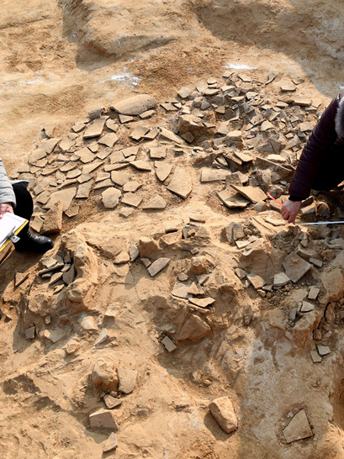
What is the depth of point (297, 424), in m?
2.844
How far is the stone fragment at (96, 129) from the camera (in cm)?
497.3
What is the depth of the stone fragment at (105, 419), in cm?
287.9
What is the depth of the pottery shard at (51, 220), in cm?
418.8
